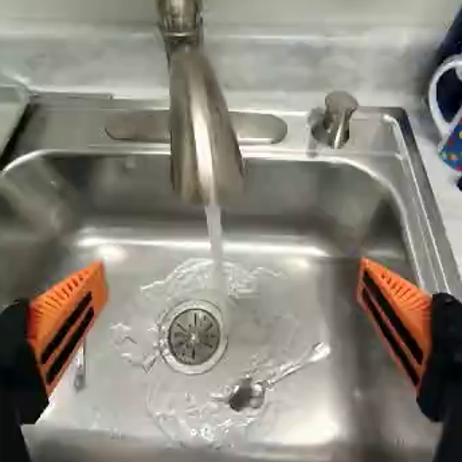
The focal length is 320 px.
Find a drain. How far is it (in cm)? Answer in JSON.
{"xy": [192, 332], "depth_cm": 50.3}
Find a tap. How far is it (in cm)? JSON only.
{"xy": [207, 168], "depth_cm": 20.1}
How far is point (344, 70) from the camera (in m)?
0.44
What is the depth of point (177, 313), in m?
0.52
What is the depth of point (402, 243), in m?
0.36
